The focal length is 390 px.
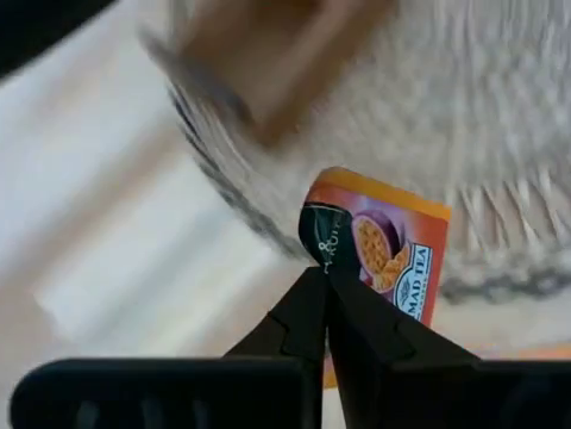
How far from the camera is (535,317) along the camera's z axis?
0.20m

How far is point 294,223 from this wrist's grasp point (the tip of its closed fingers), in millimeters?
126

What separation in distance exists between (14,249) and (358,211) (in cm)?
26.9

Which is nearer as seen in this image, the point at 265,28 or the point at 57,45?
the point at 265,28

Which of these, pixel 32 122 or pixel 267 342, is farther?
pixel 32 122

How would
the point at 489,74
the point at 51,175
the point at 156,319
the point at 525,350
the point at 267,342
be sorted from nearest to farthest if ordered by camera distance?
1. the point at 267,342
2. the point at 525,350
3. the point at 489,74
4. the point at 156,319
5. the point at 51,175

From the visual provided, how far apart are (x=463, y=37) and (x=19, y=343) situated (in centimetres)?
35.1

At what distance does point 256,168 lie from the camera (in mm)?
244

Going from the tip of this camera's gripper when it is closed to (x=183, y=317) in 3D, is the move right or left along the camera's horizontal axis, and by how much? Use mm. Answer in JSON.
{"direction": "left", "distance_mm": 76}

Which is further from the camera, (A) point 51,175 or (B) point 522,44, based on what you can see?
(A) point 51,175

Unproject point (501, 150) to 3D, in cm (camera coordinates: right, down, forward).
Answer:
(12.4, -3.7, 21.8)

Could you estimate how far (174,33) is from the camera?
0.898ft

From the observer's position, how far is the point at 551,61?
21.9 cm

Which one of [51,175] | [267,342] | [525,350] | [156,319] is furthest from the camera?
[51,175]

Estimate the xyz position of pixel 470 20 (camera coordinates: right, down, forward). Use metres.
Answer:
(0.113, -0.117, 0.231)

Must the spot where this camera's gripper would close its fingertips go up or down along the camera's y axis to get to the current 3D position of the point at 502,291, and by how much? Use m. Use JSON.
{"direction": "down", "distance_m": 0.022}

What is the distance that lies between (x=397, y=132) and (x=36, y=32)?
28.2 centimetres

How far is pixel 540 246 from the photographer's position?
0.21 m

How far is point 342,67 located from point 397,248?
15.7cm

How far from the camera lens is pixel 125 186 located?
265 mm

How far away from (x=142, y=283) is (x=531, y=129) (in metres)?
0.26

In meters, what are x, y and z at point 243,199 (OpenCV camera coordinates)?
(-0.026, -0.009, 0.243)

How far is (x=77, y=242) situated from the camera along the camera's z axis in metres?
0.27

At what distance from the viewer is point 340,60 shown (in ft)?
0.76

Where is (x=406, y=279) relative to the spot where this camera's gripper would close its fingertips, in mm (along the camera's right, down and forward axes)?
(25, 0, 9)

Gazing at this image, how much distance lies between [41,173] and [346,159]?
8.59 inches

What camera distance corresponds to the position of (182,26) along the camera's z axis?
27.3cm
